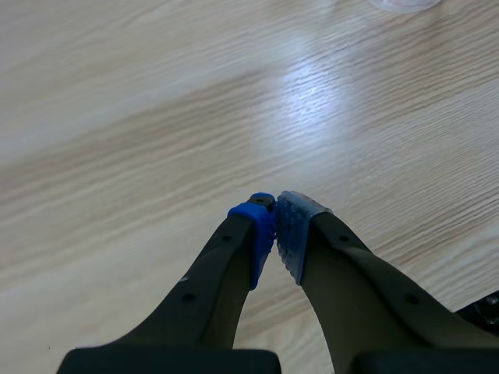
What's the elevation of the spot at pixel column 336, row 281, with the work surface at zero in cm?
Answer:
10.5
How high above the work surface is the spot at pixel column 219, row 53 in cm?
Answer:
0.0
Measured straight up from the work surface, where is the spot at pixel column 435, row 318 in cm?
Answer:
13.1
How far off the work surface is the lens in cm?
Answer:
19.6
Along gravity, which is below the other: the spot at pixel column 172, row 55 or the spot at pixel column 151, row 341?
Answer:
spot at pixel column 172, row 55
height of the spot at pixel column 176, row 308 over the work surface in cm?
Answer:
12.9
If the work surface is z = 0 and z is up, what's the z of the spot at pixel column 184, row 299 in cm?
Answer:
12.5
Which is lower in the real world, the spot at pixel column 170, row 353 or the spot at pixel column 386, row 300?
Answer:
spot at pixel column 386, row 300
